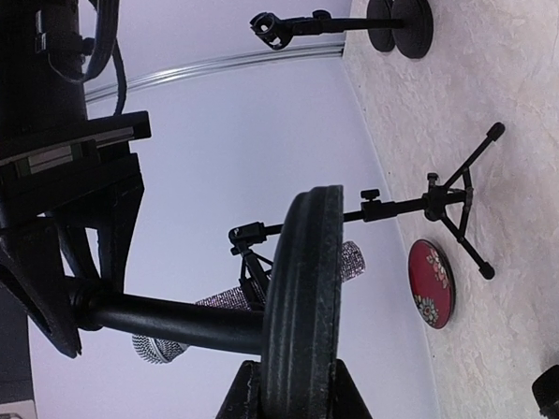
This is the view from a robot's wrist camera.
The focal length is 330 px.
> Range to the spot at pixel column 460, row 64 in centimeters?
34.6 cm.
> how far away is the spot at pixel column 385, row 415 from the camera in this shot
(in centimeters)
56.4 cm.
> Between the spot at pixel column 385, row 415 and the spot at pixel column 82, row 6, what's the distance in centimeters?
113.0 cm.
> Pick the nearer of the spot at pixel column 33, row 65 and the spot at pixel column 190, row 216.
The spot at pixel column 33, row 65.
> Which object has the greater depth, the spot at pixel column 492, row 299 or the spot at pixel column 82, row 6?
The spot at pixel column 82, row 6.
